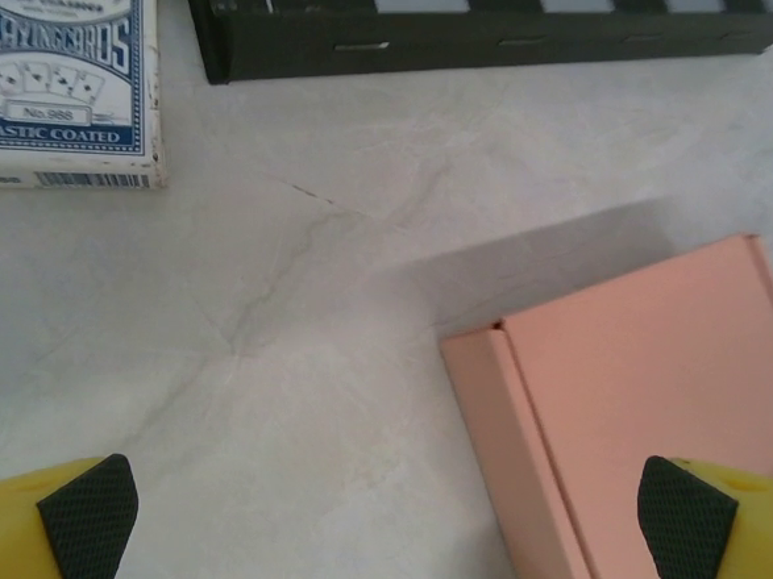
### To put the blue-and-white card pack at <61, 73> dead centre, is aiming the camera a bit more to the left the correct fix?
yes

### In a left-to-right mirrored copy of this picture, which half holds the part of the paper box at <653, 370>: left or right?
left

### Pulling the blue-and-white card pack at <61, 73> toward the side edge of the photo it's closest to: left or right?
left

